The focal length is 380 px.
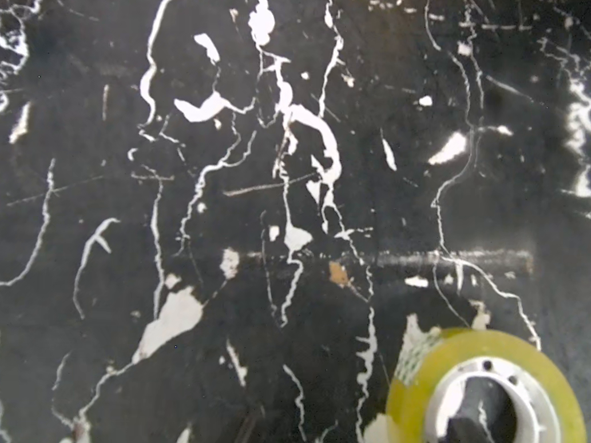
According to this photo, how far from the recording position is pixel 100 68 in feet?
0.439

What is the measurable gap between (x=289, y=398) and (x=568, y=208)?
0.340ft

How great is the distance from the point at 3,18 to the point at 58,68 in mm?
25

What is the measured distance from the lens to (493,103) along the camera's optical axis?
12.2 cm

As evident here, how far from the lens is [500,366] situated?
97mm

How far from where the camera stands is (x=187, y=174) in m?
0.125

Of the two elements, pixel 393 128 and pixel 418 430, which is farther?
pixel 393 128

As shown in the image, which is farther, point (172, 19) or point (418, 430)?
point (172, 19)

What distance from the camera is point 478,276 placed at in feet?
0.367

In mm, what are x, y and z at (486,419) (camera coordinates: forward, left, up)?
(103, -55, -54)

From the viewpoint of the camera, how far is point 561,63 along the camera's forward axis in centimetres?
12.3

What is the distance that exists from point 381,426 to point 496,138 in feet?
0.302

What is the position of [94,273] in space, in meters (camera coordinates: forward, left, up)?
(0.121, 0.056, -0.014)

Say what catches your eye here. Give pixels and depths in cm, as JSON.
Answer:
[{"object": "yellow tape roll", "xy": [489, 347], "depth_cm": 9.8}]

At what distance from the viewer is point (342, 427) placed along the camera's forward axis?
4.22 inches

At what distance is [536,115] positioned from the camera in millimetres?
120

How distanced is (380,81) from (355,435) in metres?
0.103
